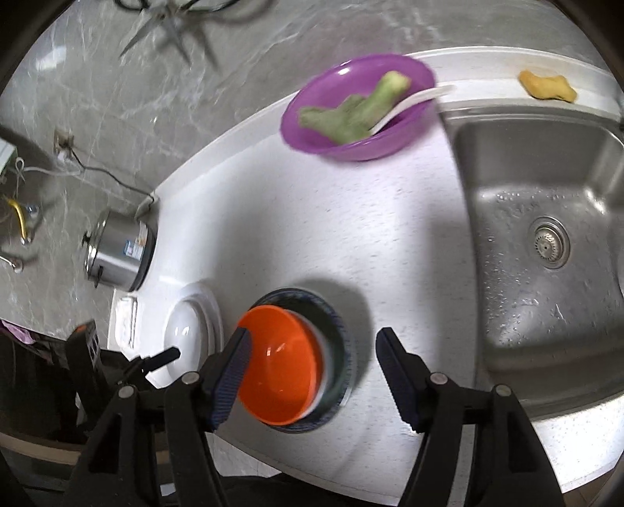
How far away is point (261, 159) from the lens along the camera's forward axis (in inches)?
16.71

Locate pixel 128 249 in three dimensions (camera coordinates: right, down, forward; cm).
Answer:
(-53.6, -5.9, 53.8)

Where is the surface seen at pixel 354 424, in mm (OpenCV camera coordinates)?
(41, 156, 202)

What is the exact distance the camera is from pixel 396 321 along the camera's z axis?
21.5 cm

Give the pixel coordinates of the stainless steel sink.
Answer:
(546,218)

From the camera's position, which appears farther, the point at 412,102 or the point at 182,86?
the point at 182,86

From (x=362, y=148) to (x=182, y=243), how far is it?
1.548 ft

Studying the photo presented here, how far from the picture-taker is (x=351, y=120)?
237 mm

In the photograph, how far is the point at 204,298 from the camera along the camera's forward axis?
0.360 metres

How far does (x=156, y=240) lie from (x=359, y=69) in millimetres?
721

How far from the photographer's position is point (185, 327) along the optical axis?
350 mm

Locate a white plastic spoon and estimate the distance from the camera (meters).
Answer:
(408, 103), 0.193 meters

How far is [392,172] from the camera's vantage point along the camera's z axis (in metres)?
0.262

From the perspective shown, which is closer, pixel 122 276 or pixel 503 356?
pixel 503 356

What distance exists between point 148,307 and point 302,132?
1.968 feet

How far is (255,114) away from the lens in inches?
15.30

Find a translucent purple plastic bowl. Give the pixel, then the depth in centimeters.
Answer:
(330, 93), 29.3 centimeters

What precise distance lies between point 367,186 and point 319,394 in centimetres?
23.5

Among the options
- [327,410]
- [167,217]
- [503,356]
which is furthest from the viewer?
[167,217]

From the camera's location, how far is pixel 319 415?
18.0cm
